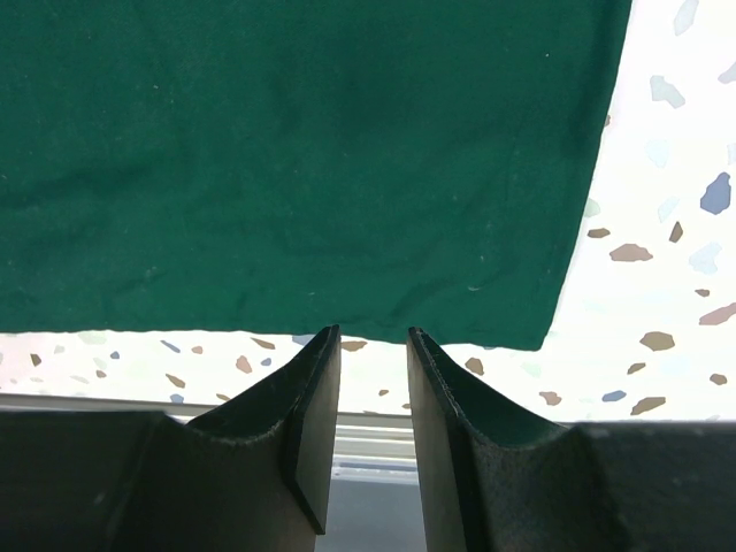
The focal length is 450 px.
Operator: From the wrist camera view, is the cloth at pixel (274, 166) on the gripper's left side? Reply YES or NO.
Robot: YES.
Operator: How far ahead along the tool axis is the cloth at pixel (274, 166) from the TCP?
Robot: About 9.7 cm along the axis.
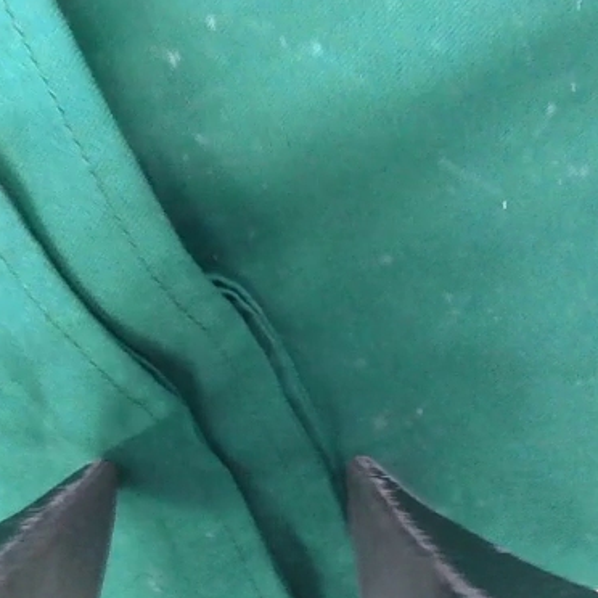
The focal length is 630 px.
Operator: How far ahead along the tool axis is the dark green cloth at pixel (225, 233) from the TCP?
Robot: About 3.3 cm along the axis.
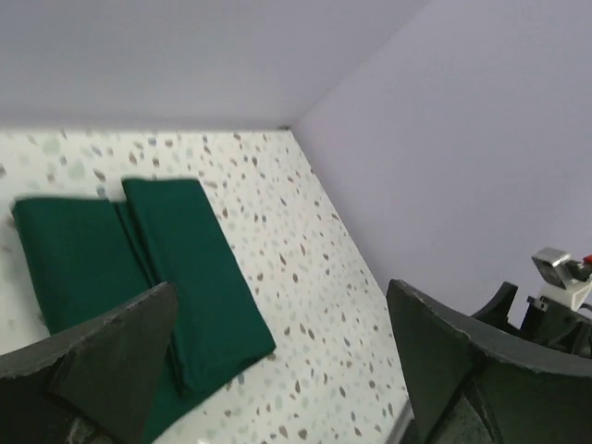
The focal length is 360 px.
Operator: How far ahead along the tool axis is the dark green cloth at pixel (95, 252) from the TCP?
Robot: About 18.1 cm along the axis.
